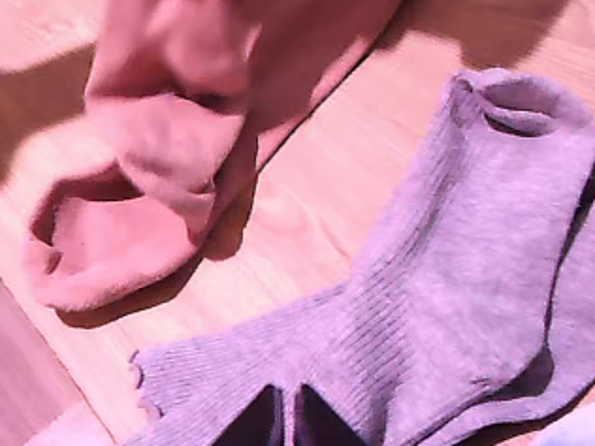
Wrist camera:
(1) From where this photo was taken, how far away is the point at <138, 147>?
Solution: The depth is 13.8 in.
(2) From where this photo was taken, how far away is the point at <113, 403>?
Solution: The depth is 12.7 in.
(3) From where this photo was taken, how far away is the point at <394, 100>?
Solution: The depth is 15.5 in.
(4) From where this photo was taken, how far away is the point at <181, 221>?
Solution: The depth is 14.1 in.
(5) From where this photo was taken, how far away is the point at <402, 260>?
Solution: The depth is 12.4 in.
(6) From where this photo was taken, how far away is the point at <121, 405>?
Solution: The depth is 12.7 in.
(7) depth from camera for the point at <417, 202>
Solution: It's about 12.7 in away.
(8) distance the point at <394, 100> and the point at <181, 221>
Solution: ~4.5 in
